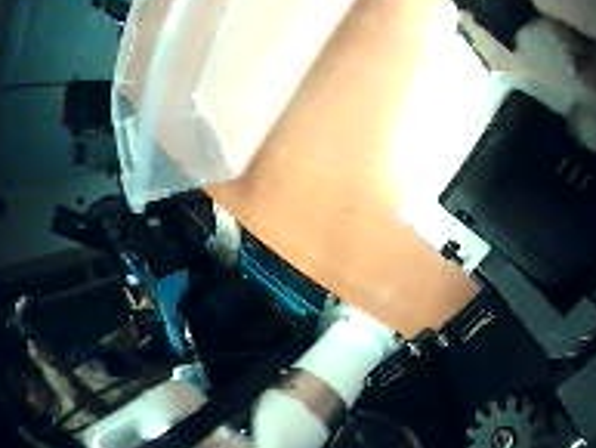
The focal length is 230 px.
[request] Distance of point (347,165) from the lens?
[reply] 26 centimeters
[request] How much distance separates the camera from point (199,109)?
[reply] 45 centimeters
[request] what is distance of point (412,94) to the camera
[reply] 18 centimeters
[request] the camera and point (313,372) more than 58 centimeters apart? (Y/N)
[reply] N
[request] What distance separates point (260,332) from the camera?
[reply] 56 centimeters
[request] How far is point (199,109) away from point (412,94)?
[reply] 44 centimeters
